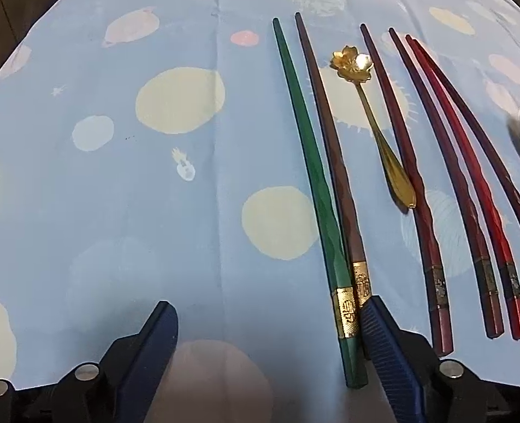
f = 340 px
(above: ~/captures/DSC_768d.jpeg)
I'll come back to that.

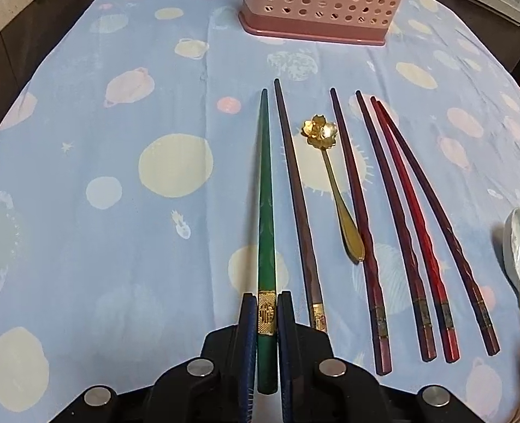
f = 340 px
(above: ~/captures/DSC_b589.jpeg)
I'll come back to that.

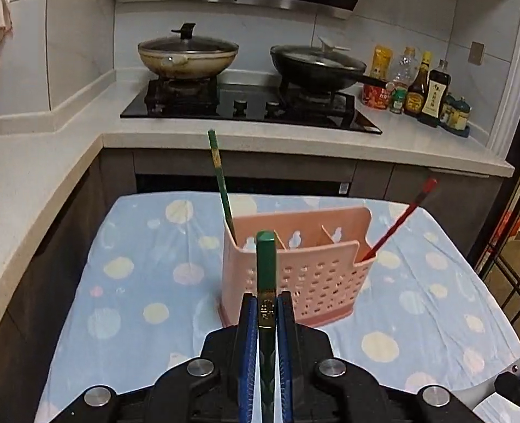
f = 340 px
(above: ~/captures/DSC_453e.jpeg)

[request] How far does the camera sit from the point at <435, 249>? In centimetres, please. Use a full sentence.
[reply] From the lens, the point at <435, 249> is about 60.5 centimetres away.
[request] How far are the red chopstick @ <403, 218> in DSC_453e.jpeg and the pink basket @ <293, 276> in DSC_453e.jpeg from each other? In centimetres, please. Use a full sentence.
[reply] The distance from the red chopstick @ <403, 218> in DSC_453e.jpeg to the pink basket @ <293, 276> in DSC_453e.jpeg is 15.4 centimetres.
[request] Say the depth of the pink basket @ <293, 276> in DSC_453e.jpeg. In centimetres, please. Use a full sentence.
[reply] The pink basket @ <293, 276> in DSC_453e.jpeg has a depth from the camera of 35.6 centimetres.
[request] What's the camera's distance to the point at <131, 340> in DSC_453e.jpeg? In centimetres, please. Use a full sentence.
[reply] Seen from the camera, the point at <131, 340> in DSC_453e.jpeg lies at a depth of 37.1 centimetres.
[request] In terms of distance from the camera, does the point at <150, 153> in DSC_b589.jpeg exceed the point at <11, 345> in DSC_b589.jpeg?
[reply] yes
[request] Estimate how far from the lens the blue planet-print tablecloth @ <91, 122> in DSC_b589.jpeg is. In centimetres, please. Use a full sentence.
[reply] Relative to the camera, the blue planet-print tablecloth @ <91, 122> in DSC_b589.jpeg sits at a depth of 23.1 centimetres.
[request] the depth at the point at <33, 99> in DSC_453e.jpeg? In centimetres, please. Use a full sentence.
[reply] The camera sees the point at <33, 99> in DSC_453e.jpeg at a depth of 67.9 centimetres.
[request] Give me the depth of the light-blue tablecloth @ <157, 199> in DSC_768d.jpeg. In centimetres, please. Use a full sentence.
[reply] From the lens, the light-blue tablecloth @ <157, 199> in DSC_768d.jpeg is about 14.6 centimetres away.
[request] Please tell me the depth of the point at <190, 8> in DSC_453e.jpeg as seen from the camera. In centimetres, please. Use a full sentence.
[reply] The distance from the camera to the point at <190, 8> in DSC_453e.jpeg is 110.2 centimetres.
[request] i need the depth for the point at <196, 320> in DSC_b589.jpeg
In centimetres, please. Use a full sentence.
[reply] Measured from the camera, the point at <196, 320> in DSC_b589.jpeg is 16.8 centimetres away.
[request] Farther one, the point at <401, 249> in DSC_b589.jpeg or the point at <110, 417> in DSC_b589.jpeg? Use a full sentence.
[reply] Between the point at <110, 417> in DSC_b589.jpeg and the point at <401, 249> in DSC_b589.jpeg, the one that lies farther from the camera is the point at <401, 249> in DSC_b589.jpeg.
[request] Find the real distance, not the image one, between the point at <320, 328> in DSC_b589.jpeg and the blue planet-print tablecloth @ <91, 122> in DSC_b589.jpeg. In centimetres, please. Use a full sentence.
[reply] Between the point at <320, 328> in DSC_b589.jpeg and the blue planet-print tablecloth @ <91, 122> in DSC_b589.jpeg, the distance is 21.9 centimetres.
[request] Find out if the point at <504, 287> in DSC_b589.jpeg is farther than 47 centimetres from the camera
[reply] no
